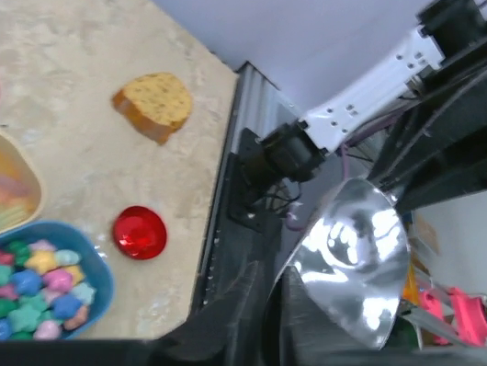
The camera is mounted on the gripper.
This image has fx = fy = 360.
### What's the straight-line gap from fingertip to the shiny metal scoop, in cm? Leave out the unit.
4

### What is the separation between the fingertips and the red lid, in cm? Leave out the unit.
32

